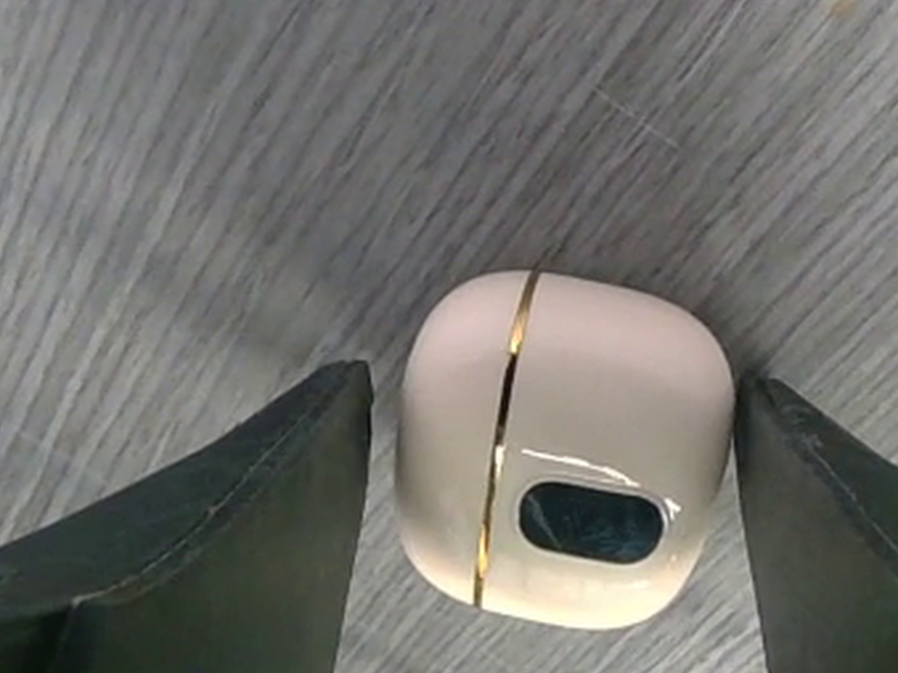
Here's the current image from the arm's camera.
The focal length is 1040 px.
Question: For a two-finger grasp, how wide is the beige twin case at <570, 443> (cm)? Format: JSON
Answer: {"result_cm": 4.3}

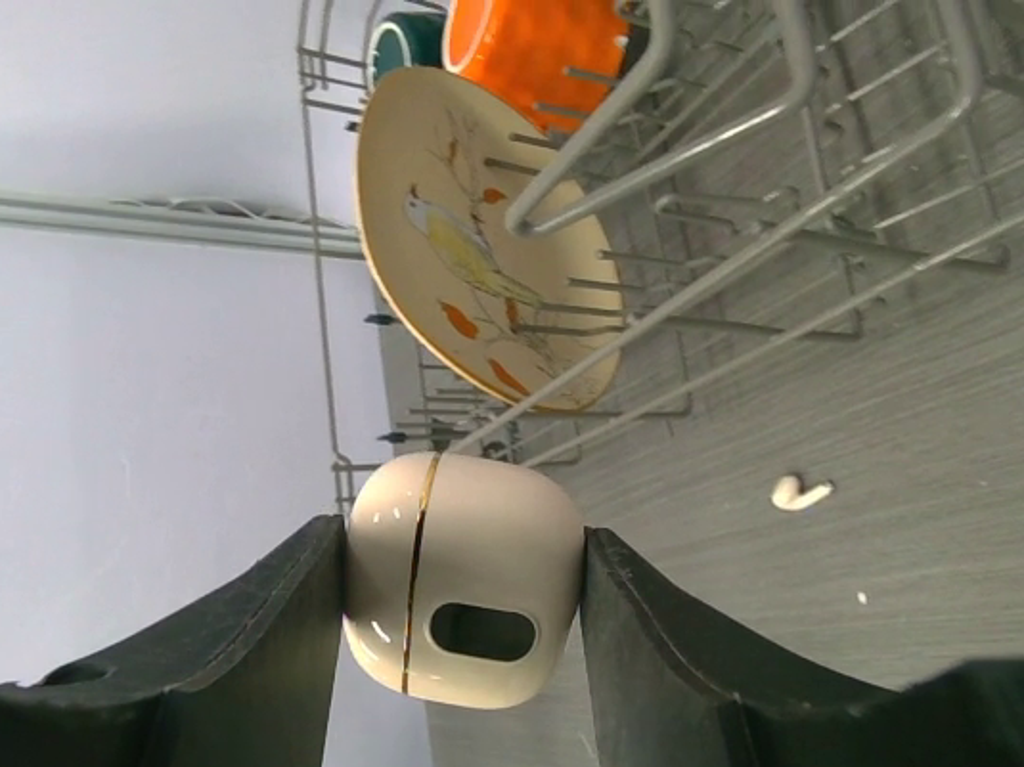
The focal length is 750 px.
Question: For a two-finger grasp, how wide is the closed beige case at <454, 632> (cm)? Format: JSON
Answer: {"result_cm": 4.1}

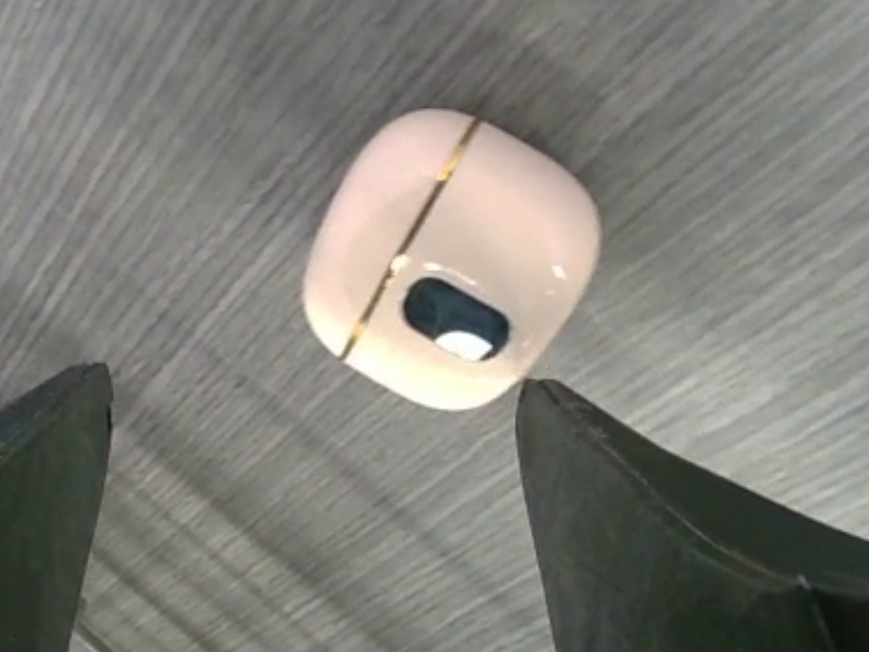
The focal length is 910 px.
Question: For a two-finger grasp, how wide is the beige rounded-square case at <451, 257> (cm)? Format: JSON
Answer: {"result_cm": 4.3}

